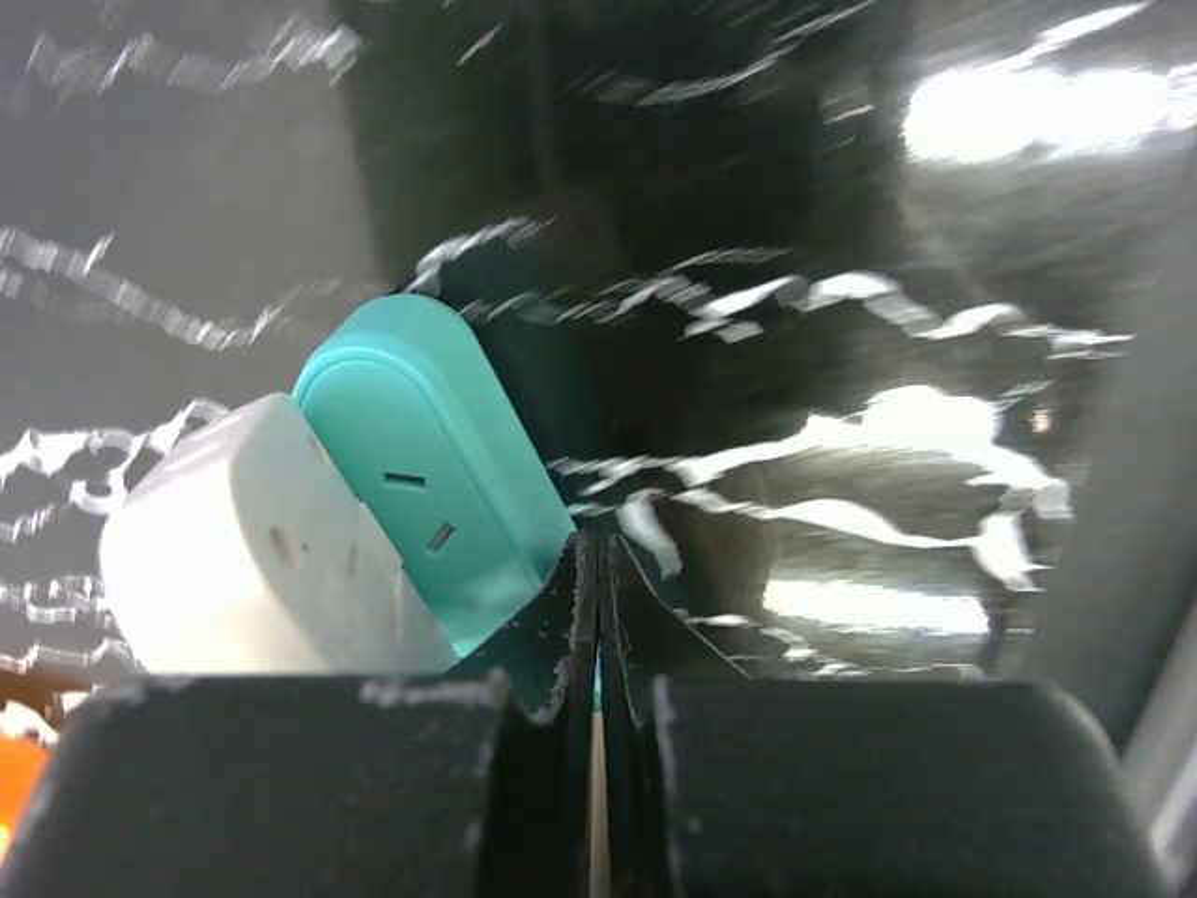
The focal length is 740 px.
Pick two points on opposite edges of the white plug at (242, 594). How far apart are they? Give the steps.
Real size ≈ 4.1 cm
Opposite edges: (137, 655), (373, 520)
Size in pixels = √((373 - 137)² + (655 - 520)²) = 272 px
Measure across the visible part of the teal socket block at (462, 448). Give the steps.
Real size ≈ 3.2 cm
Opposite edges: (370, 508), (514, 415)
Size in pixels = √((514 - 370)² + (508 - 415)²) = 171 px
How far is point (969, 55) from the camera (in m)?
0.11
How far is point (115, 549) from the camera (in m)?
0.10
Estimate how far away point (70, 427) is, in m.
0.20
